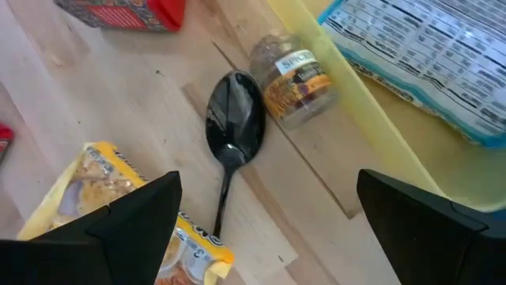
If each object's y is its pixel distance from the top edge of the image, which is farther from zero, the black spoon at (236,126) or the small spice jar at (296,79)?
the black spoon
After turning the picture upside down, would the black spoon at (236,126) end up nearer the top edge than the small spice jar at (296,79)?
yes
